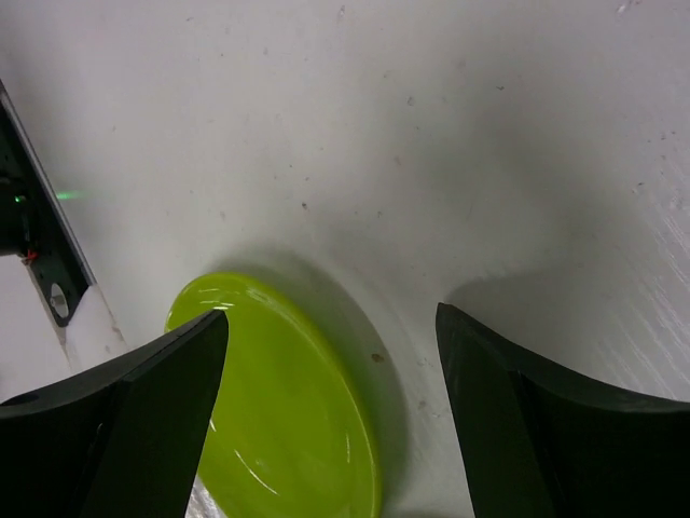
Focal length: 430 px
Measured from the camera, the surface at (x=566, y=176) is 4.6 inches away.
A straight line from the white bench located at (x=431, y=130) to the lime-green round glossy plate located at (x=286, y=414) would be 5.7 inches long.
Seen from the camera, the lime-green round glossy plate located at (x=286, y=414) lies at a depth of 8.0 inches.
